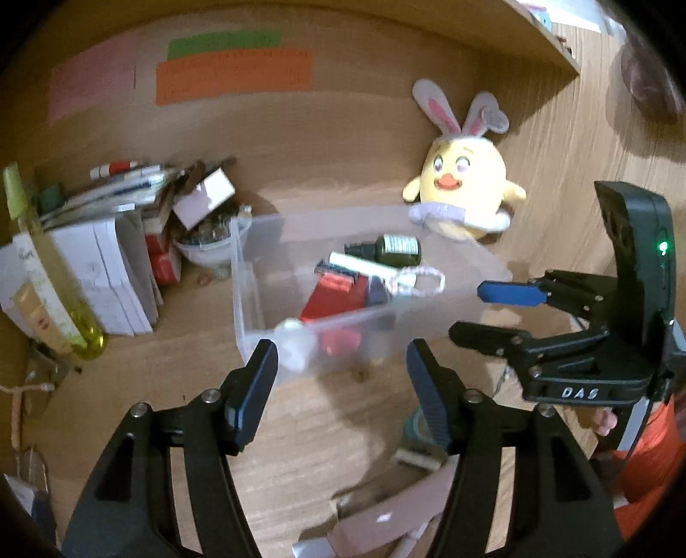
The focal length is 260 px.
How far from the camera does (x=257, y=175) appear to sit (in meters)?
0.34

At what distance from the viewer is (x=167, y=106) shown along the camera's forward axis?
8.74 inches

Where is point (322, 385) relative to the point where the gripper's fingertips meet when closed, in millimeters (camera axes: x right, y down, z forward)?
(-17, 57, 81)

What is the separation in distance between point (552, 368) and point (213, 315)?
29.2cm

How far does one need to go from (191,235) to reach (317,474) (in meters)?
0.27

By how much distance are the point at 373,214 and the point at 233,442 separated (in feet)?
0.97

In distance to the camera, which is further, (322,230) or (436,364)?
(322,230)

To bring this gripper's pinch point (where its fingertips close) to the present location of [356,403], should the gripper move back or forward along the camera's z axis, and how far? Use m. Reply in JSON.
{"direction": "forward", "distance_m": 0.070}

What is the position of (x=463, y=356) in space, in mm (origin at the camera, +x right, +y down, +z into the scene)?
(123, 81, 241)

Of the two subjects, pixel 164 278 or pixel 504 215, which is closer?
pixel 164 278

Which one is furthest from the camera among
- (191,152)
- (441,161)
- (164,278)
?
(441,161)

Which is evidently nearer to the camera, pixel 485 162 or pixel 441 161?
pixel 485 162

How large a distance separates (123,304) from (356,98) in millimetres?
398

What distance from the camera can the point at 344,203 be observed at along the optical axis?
0.43 metres

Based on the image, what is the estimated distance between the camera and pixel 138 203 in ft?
0.57

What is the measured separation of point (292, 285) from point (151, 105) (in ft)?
1.00

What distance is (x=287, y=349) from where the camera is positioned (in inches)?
6.72

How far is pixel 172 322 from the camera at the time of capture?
0.24 meters

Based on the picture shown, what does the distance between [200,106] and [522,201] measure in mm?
510

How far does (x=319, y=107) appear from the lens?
31.5cm

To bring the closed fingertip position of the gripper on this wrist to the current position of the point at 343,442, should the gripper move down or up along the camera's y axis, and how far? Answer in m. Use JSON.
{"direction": "down", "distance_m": 0.090}

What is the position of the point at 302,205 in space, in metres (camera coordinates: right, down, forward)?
(-0.063, -0.113, 0.402)

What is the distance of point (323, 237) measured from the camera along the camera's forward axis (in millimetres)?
313

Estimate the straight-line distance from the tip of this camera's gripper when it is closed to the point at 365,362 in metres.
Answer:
0.11

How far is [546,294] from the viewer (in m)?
0.16

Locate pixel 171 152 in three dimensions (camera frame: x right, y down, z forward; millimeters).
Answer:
(-224, -164, 262)

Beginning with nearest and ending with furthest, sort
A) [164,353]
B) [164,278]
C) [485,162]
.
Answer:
[164,353] → [164,278] → [485,162]
